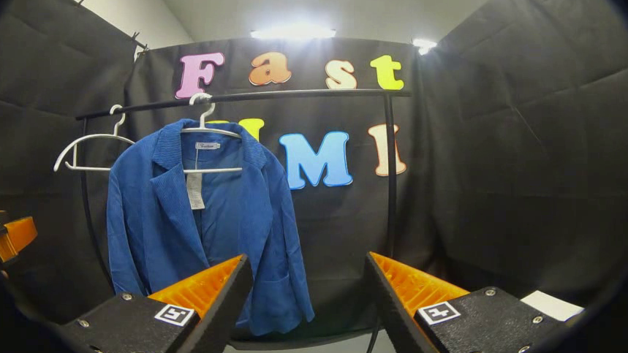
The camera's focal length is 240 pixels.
Q: distance from camera to the blue corduroy jacket @ (205, 223)?
A: 19.3 inches
Q: distance the blue corduroy jacket @ (205, 223) and the black rail @ (248, 97)
A: 13.4 inches
Q: Is point (432, 264) more than 80 inches from where the picture was taken? (Y/N)
A: N
Q: Which one's nearer, point (344, 16) or point (389, 115)?
A: Point (389, 115)
Q: Judging by depth only, is the black rail @ (248, 97) nearer to the viewer than point (428, 14)? (Y/N)
A: Y
Q: Estimate the camera's range to point (206, 52).
A: 44.5 inches
